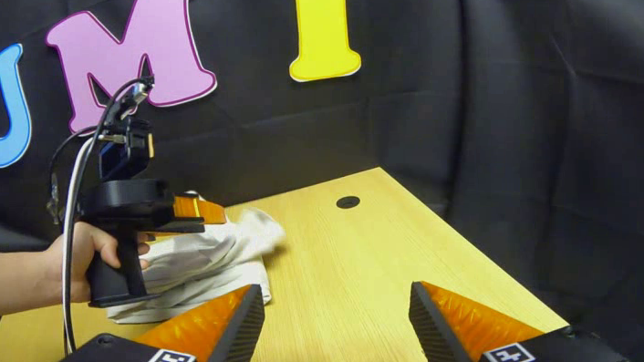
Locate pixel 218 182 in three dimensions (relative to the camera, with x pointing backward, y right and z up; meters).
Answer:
(-0.669, -0.248, -0.007)

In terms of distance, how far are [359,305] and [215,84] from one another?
0.52 m

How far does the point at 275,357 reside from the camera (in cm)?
30.7

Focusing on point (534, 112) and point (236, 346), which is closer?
point (236, 346)

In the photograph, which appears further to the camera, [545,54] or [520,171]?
[520,171]

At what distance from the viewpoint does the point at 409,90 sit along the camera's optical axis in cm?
70.0

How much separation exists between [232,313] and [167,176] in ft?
1.92

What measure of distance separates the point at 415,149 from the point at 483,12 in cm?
48.1

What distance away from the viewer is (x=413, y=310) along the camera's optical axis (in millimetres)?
138

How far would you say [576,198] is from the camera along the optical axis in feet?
1.70

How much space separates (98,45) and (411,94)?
0.76 meters

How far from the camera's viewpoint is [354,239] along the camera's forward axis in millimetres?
531

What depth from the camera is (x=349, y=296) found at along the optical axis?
0.39 meters

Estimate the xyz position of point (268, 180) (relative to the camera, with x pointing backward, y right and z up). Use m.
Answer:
(-0.712, -0.132, 0.002)

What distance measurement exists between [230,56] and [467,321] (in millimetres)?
598

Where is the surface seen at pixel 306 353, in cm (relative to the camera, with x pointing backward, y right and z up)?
(-31.0, -2.1, -24.9)

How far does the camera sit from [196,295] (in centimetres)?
41.6

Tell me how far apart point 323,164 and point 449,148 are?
35.8cm

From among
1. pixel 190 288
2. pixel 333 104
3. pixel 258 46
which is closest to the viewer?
pixel 190 288

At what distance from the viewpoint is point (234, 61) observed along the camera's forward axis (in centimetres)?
52.6

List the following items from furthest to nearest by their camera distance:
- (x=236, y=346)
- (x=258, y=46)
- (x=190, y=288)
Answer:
(x=258, y=46) → (x=190, y=288) → (x=236, y=346)

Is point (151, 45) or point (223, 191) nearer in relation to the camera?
point (151, 45)

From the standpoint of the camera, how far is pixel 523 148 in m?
0.60
